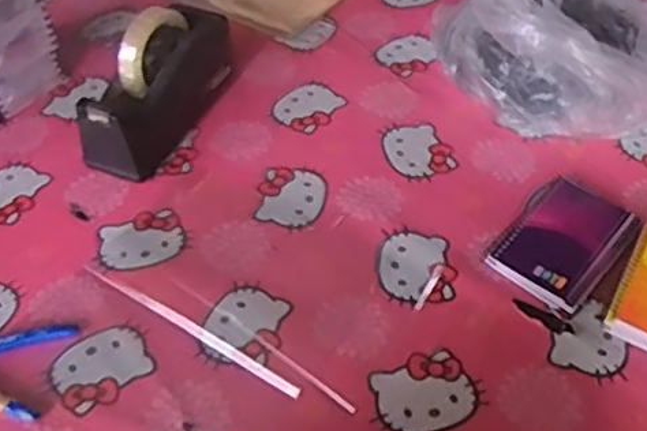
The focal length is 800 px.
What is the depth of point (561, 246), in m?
0.748
